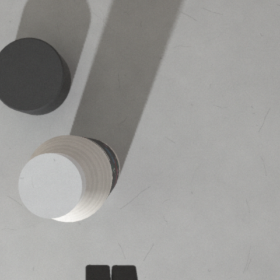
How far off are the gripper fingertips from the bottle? 50 millimetres
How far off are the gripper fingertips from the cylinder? 187 millimetres
